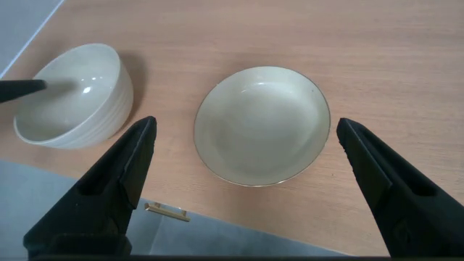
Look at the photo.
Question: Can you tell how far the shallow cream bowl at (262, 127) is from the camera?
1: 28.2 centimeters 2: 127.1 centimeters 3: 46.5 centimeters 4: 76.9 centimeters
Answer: 1

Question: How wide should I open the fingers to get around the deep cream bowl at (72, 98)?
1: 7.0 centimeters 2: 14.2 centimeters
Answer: 2

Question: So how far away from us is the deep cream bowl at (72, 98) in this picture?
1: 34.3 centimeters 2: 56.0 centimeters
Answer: 1

